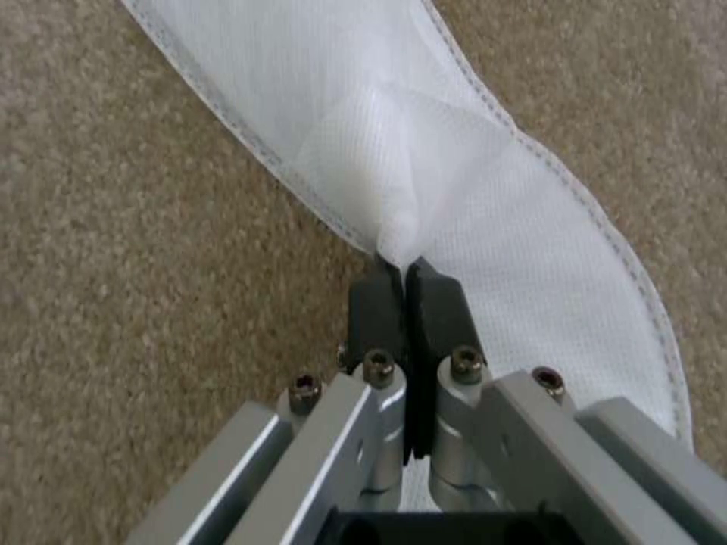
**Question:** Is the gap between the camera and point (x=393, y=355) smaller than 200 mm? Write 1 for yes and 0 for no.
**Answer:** 1

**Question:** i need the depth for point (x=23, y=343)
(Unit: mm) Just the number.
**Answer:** 99

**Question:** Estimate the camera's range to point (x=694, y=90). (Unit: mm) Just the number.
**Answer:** 162

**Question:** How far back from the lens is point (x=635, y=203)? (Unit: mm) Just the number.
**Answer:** 145

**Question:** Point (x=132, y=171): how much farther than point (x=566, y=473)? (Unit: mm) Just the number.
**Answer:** 54

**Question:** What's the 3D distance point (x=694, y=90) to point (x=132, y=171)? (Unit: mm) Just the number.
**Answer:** 226

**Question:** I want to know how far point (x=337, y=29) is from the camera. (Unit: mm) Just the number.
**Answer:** 133

